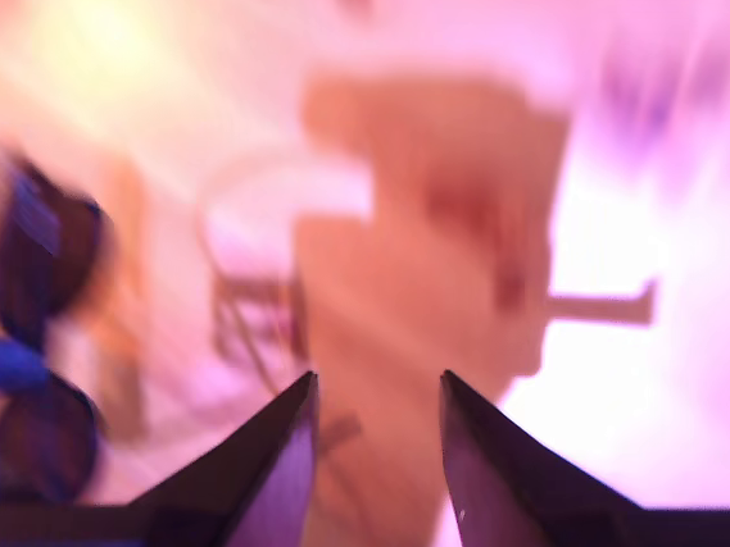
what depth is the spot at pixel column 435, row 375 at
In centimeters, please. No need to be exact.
26
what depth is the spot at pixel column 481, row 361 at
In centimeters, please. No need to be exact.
25
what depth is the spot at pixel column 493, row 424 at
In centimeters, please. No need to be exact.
10
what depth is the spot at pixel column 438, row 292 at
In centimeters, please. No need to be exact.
26
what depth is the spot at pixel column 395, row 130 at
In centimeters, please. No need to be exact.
25
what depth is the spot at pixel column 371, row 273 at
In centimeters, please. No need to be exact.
26
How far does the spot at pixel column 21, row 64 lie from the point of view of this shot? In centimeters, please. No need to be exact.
29
